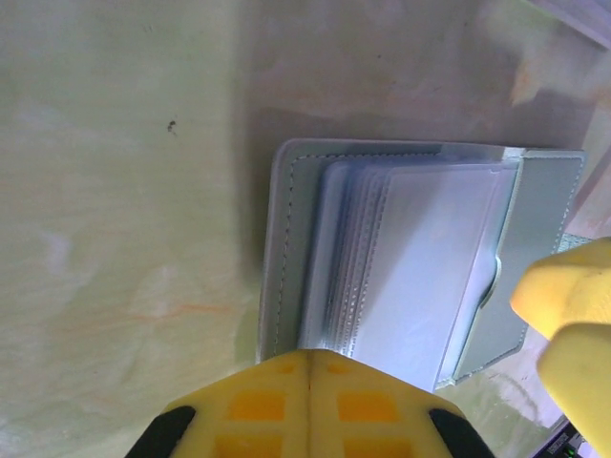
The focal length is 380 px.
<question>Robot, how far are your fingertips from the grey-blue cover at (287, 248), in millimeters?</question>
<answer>about 28 millimeters</answer>
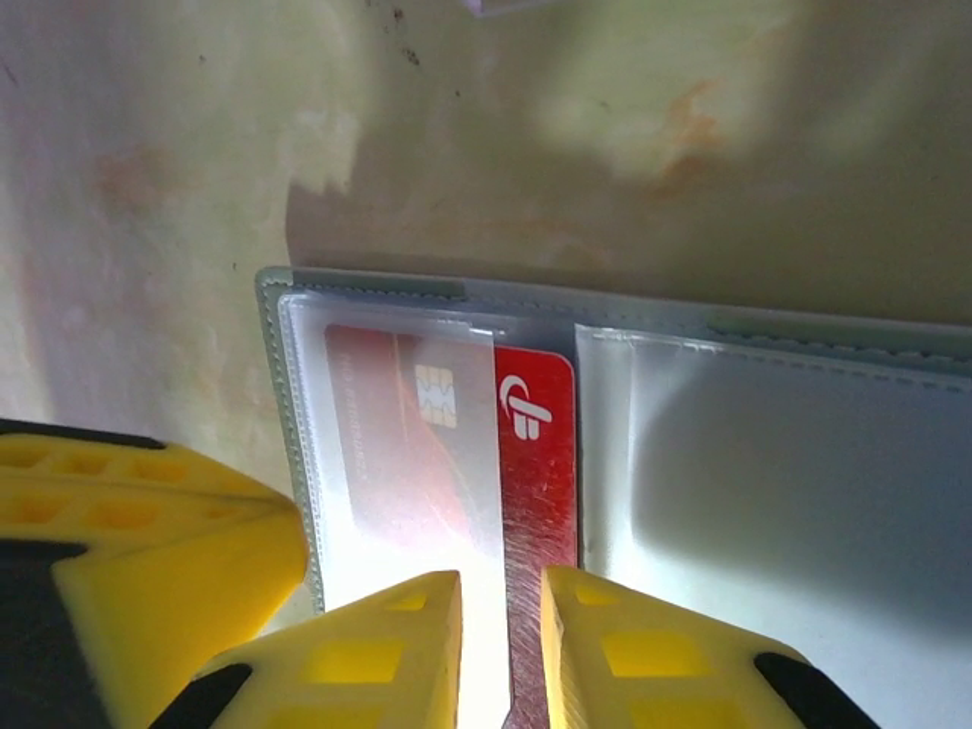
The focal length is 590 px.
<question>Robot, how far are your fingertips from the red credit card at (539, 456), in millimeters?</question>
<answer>about 23 millimeters</answer>
